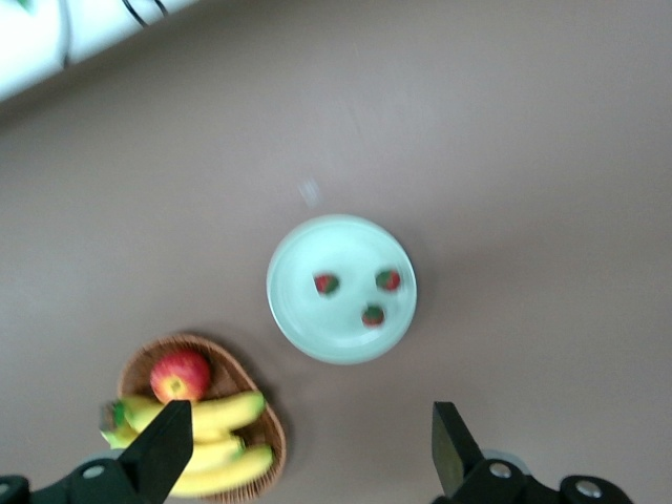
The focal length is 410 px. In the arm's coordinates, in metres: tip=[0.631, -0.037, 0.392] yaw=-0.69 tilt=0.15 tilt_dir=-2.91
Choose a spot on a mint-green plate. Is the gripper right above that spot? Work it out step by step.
Mint-green plate: pixel (349, 247)
Going straight down, the gripper lands at: (357, 243)
Offset right in the image: about -0.012 m
Offset up in the image: about -0.006 m
Image right, in the arm's axes = (cos(yaw), sin(yaw)) = (cos(-0.69), sin(-0.69)) = (0.771, -0.637)
Image up, in the arm's axes = (-sin(yaw), cos(yaw)) = (0.637, 0.771)
Move = offset right * image right + offset up * image up = -0.012 * (0.771, -0.637) + (-0.006) * (0.637, 0.771) = (-0.013, 0.003) m
Goal = tip + move = (0.631, -0.037) + (-0.013, 0.003) = (0.618, -0.034) m
Distance to move = sqrt((-0.013)^2 + 0.003^2) = 0.013 m
Lined up (within 0.02 m)? 0.013 < 0.02, so yes
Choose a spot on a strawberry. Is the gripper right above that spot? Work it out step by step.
Strawberry: pixel (389, 278)
Going straight down, the gripper lands at: (357, 243)
Offset right in the image: about 0.041 m
Offset up in the image: about -0.044 m
Image right, in the arm's axes = (cos(yaw), sin(yaw)) = (cos(-0.69), sin(-0.69)) = (0.771, -0.637)
Image up, in the arm's axes = (-sin(yaw), cos(yaw)) = (0.637, 0.771)
Move = offset right * image right + offset up * image up = 0.041 * (0.771, -0.637) + (-0.044) * (0.637, 0.771) = (0.004, -0.060) m
Goal = tip + move = (0.631, -0.037) + (0.004, -0.060) = (0.635, -0.097) m
Distance to move = sqrt(0.004^2 + (-0.060)^2) = 0.060 m
Lined up (within 0.02 m)? 0.060 >= 0.02, so no
